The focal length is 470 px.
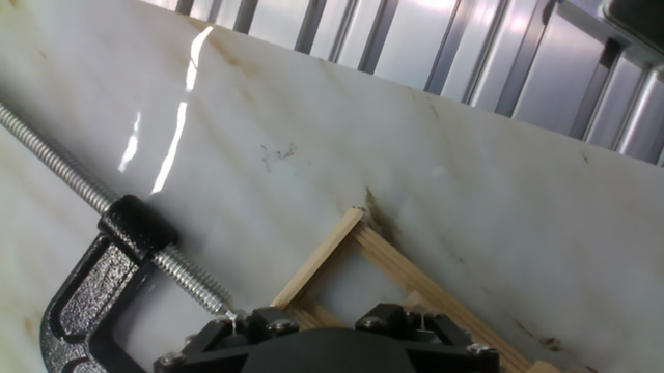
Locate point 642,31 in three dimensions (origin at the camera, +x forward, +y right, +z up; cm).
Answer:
(23.2, 15.2, 7.4)

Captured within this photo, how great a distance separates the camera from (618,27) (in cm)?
23.5

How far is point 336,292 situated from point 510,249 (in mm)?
101

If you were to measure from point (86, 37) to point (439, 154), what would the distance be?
9.11 inches

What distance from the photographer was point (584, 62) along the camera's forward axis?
0.814 ft

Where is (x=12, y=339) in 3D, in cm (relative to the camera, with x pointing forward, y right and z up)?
(32.1, -22.1, -10.8)

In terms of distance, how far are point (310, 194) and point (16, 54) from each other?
218 millimetres

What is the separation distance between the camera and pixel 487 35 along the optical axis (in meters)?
0.256

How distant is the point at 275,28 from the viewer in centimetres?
27.7

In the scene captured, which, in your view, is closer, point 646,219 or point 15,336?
point 646,219

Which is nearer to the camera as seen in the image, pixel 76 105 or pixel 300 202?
pixel 300 202

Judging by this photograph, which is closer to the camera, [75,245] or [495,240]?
[495,240]

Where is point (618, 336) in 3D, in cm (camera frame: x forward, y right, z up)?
(25.0, 15.1, -8.2)

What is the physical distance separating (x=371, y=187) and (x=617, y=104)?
0.446 feet

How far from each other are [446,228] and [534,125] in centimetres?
7.3

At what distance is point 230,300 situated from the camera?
276mm

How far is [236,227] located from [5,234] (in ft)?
0.542

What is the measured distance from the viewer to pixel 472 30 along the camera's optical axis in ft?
0.845

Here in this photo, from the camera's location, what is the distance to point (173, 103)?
0.290 meters

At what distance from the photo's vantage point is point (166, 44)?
0.288 m

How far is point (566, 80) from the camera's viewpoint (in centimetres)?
25.0
